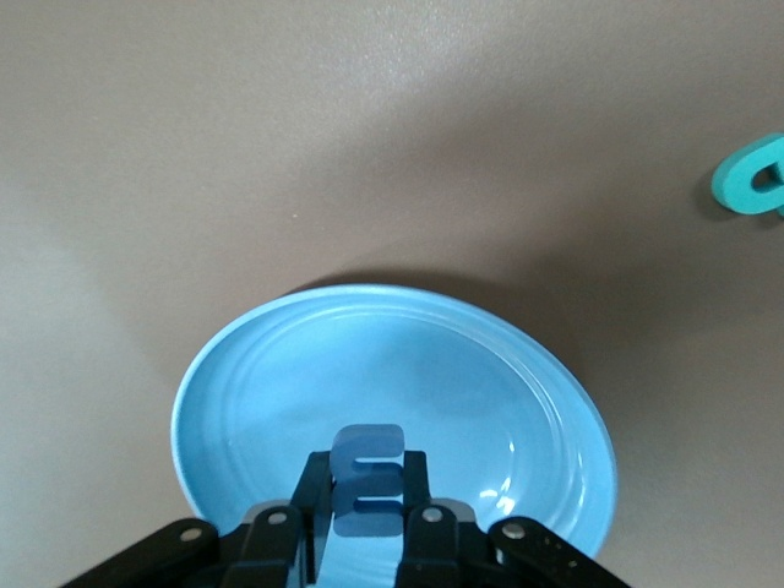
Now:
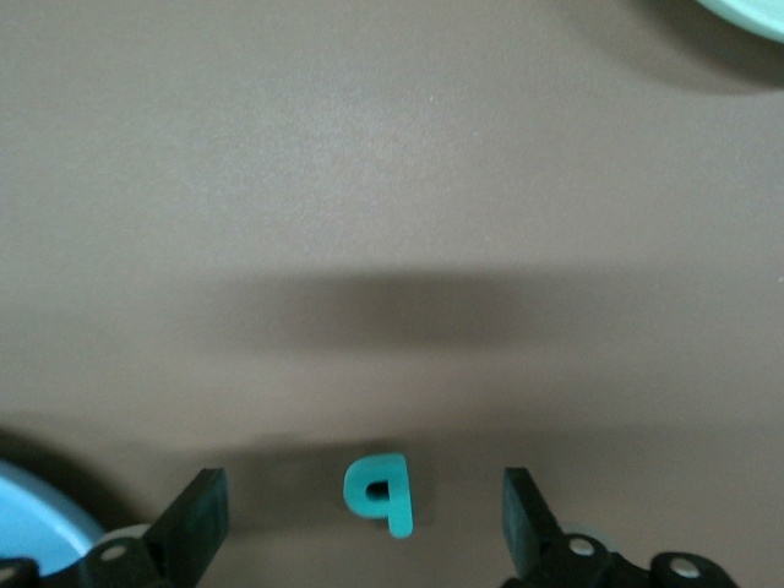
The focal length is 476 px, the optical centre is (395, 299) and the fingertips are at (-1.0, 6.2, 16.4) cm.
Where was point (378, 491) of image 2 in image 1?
[761, 180]
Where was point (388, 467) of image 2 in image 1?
[774, 146]
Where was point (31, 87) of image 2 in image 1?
out of view
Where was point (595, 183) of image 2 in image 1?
out of view
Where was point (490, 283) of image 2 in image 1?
out of view
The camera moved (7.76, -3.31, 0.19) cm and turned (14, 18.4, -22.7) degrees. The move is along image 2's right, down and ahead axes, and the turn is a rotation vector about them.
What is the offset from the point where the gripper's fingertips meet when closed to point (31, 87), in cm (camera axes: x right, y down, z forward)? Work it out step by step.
Same point in image 1: out of view, so can't triangulate
Estimated depth: about 16.4 cm
Right of the camera: about -12.7 cm
Down from the camera: about -7.4 cm
From the fingertips = (right, down, depth) - fingertips = (-12.7, -7.4, 16.4) - (-1.0, 6.2, 16.4) = (-11.7, -13.6, 0.0) cm
If I closed now, would that point be between the fingertips? no
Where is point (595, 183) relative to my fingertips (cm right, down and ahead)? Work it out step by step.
Same point in image 1: out of view, so can't triangulate
Estimated depth: about 17.5 cm
Right of the camera = (x - centre x) * depth / focal length = (595 - 395) * 17.5 / 476 = 7.4 cm
Down from the camera = (y - centre y) * depth / focal length = (183 - 299) * 17.5 / 476 = -4.3 cm
From the fingertips = (right, down, depth) - fingertips = (7.4, -4.3, 17.5) - (-1.0, 6.2, 16.4) = (8.4, -10.5, 1.1) cm
If I closed now, would that point be between the fingertips? no
